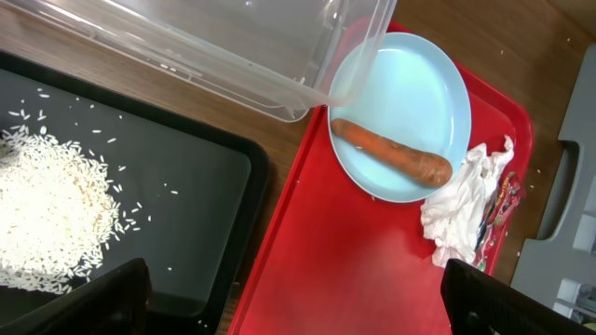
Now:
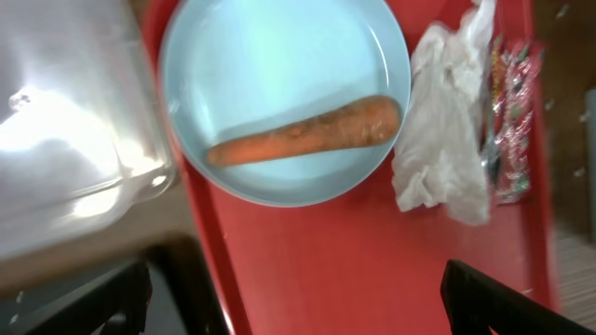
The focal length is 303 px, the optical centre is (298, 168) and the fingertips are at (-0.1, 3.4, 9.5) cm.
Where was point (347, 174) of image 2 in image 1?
[394, 194]
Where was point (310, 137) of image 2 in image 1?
[401, 153]
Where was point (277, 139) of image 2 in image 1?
[382, 142]
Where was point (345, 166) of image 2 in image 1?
[396, 189]
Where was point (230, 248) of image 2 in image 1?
[294, 193]
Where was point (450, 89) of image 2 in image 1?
[481, 181]
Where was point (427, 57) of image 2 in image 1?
[475, 157]
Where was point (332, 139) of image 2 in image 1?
[412, 163]
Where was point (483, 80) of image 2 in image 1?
[495, 189]
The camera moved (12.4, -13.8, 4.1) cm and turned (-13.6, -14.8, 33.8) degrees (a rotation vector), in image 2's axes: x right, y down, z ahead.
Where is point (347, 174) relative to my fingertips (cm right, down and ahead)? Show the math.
Match in image 1: (394, 194)
Lens distortion: small
With the camera's turn undone = (394, 194) rotated by (13.6, 14.8, -33.8) degrees = (466, 31)
Parallax in y = 31 - 174 = -143 px
Pixels from centre = 31 - 168 = -137 px
Depth = (focal length × move down - pixels from centre × move ahead) / parallax = (303 × (-13.8) - (-137) × 4.1) / (-143) = (-4181.4 - (-561.7)) / (-143) = -3619.7 / (-143) = 25.3 cm
Right of the camera = (x - centre x) × depth / focal length = (347 - 298) × 25.3 / 303 = 4.1 cm
Down from the camera = (y - centre y) × depth / focal length = (174 - 168) × 25.3 / 303 = 0.5 cm
Offset = (right, down, depth) - fingertips = (4.1, 0.5, 25.3) - (-0.1, 3.4, 9.5) = (4.2, -2.9, 15.8) cm
Between the fingers? no
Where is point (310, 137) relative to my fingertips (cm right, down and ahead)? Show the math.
Match in image 1: (401, 153)
Lens distortion: small
With the camera's turn undone = (401, 153) rotated by (13.6, 14.8, -33.8) degrees = (450, -17)
Parallax in y = -17 - 137 = -154 px
Pixels from centre = -17 - 168 = -185 px
Depth = (focal length × move down - pixels from centre × move ahead) / parallax = (303 × (-13.8) - (-185) × 4.1) / (-154) = (-4181.4 - (-758.5)) / (-154) = -3422.9 / (-154) = 22.2 cm
Right of the camera = (x - centre x) × depth / focal length = (310 - 298) × 22.2 / 303 = 0.9 cm
Down from the camera = (y - centre y) × depth / focal length = (137 - 168) × 22.2 / 303 = -2.3 cm
Offset = (right, down, depth) - fingertips = (0.9, -2.3, 22.2) - (-0.1, 3.4, 9.5) = (1.0, -5.7, 12.7) cm
Between the fingers? no
